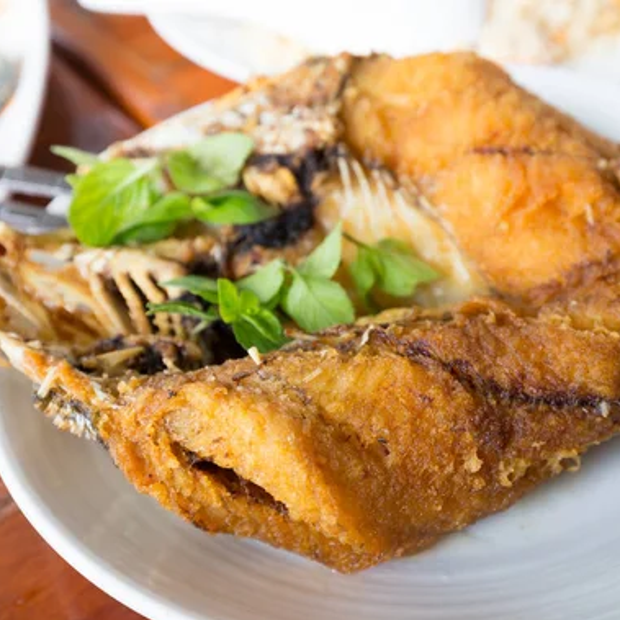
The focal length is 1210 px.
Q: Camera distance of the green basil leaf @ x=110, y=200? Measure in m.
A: 0.376 meters
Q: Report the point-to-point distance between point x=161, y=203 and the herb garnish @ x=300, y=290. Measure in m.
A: 0.055 meters
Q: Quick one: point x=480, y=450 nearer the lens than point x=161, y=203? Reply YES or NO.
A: YES
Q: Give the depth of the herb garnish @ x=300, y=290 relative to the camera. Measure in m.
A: 0.358 meters
